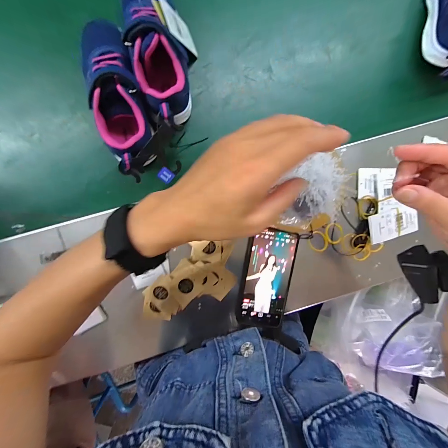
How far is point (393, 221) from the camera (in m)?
0.357
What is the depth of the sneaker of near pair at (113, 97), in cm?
31.2
